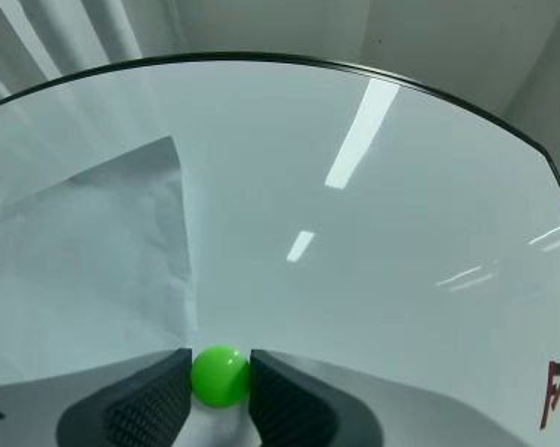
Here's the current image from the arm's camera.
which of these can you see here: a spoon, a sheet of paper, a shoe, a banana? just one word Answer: paper
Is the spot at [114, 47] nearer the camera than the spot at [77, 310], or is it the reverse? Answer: the spot at [77, 310]
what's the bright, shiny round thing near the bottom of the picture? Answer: it's a green ball.
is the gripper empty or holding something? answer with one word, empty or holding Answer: holding
